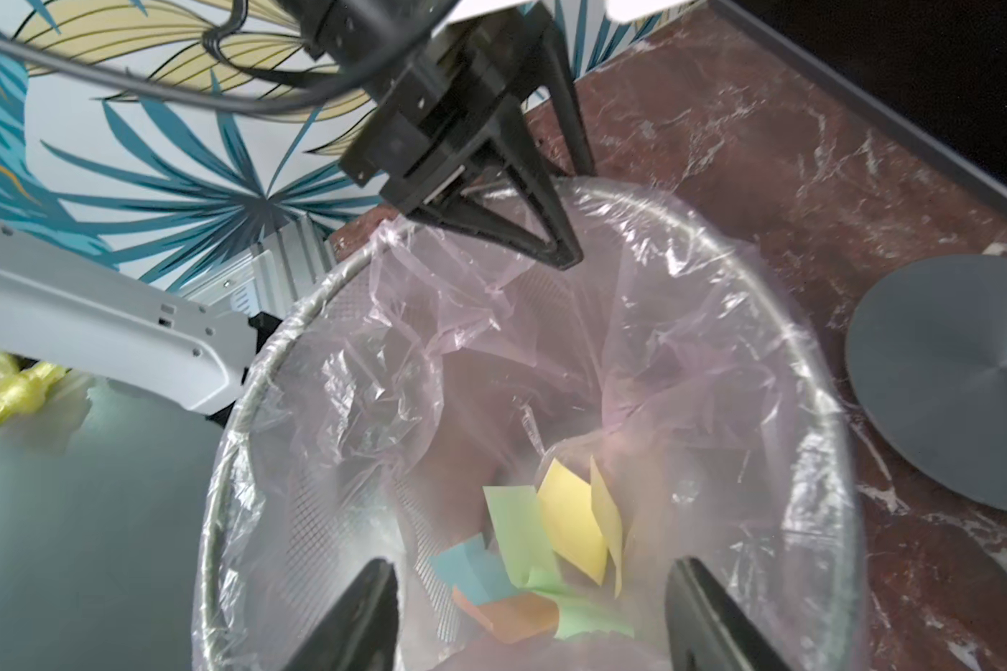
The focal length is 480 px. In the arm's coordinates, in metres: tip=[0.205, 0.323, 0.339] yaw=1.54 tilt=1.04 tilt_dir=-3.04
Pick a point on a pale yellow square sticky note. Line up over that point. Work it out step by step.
Pale yellow square sticky note: pixel (567, 512)
Going straight down, the gripper lands at: (628, 623)
Offset right in the image ≈ -0.030 m
Offset up in the image ≈ 0.058 m
Image right, in the arm's axes = (cos(yaw), sin(yaw)) = (cos(1.54), sin(1.54)) = (0.031, 1.000)
Image up, in the arm's axes = (-sin(yaw), cos(yaw)) = (-1.000, 0.031)
Move = offset right × image right + offset up × image up = -0.030 × (0.031, 1.000) + 0.058 × (-1.000, 0.031) = (-0.059, -0.028) m
Goal = tip + move = (0.205, 0.323) + (-0.059, -0.028) = (0.146, 0.295) m
Distance to move = √((-0.059)² + (-0.028)²) = 0.065 m
Lined up already (within 0.02 m)? 0.065 ≥ 0.02, so no
